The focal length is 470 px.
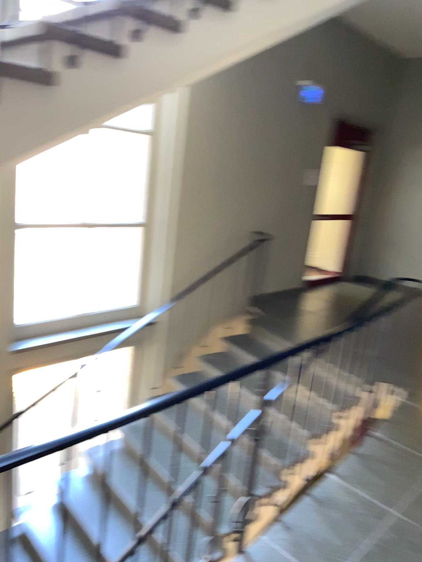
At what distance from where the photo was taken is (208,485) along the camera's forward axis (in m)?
3.38

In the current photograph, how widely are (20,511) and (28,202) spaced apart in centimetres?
276

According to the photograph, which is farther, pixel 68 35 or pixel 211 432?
pixel 211 432

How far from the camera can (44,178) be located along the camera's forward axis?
3.71 meters

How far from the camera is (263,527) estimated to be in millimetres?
2113

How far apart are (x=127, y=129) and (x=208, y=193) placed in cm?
105

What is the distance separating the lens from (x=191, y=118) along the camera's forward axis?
4.49 m

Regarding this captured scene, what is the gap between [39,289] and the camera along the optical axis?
386 centimetres

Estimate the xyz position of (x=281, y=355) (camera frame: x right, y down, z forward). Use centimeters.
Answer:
(71, 81, 470)

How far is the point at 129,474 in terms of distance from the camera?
4027mm

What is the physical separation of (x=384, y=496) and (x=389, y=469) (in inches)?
10.3

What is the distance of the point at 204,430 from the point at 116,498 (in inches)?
36.5

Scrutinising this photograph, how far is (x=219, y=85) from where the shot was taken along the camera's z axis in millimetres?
4562

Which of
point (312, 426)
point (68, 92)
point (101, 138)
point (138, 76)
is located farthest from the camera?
point (101, 138)

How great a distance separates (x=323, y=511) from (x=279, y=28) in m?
2.44

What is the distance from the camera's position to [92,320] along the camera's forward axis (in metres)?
4.44

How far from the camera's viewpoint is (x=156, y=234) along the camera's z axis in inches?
187

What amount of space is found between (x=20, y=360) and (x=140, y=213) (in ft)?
5.70

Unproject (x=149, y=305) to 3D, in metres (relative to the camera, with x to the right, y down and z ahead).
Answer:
(-0.63, 0.32, 4.89)

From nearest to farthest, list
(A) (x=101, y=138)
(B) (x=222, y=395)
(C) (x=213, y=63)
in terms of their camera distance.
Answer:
(C) (x=213, y=63)
(A) (x=101, y=138)
(B) (x=222, y=395)

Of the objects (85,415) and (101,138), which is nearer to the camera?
(101,138)

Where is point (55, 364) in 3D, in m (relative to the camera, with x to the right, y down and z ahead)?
(-1.37, 0.79, 4.13)

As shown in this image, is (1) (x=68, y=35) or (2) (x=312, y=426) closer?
(1) (x=68, y=35)
